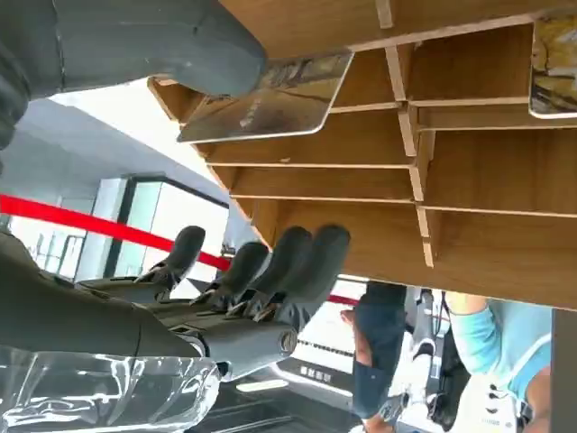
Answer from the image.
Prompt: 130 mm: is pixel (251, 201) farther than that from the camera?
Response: Yes.

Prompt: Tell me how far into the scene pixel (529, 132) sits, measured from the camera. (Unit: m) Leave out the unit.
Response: 0.168

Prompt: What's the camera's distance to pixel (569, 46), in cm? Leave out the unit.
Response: 9.3

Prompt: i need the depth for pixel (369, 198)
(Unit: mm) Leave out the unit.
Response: 181

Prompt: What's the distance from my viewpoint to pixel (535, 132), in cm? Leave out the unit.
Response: 16.7

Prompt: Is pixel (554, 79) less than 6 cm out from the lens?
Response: No.

